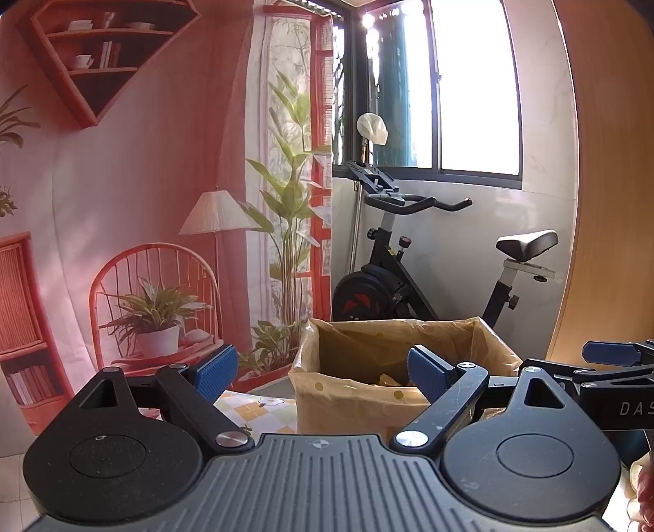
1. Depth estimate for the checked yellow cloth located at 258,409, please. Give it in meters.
0.583 m
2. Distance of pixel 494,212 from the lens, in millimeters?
1163 mm
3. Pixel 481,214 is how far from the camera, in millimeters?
1208 mm
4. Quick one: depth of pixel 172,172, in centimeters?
71.8 cm
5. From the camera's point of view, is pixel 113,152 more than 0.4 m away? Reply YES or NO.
YES
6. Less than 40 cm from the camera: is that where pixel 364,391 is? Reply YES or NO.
YES
